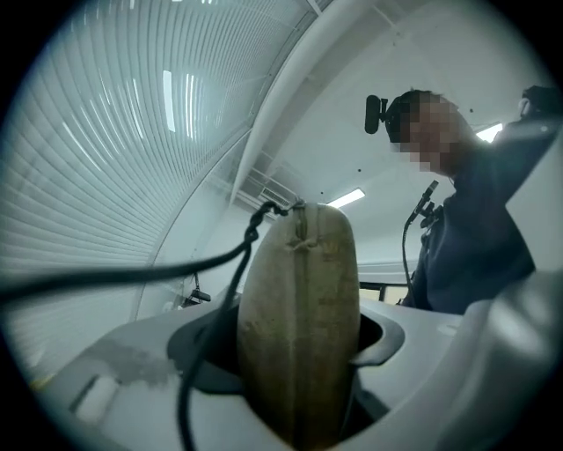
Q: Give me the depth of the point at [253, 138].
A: Around 1.49 m.
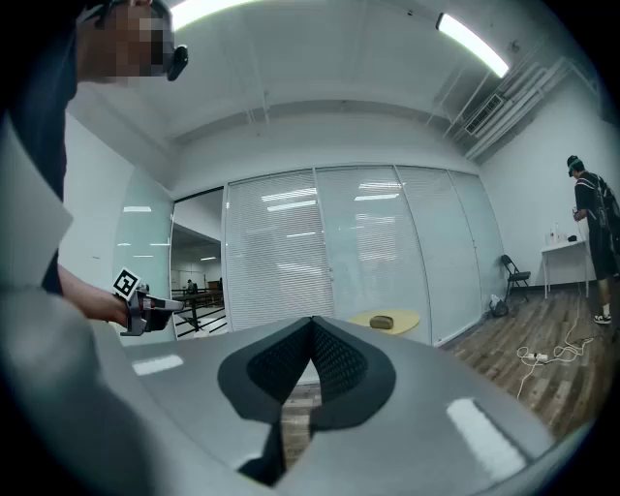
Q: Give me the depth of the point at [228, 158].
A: Around 1.76 m.
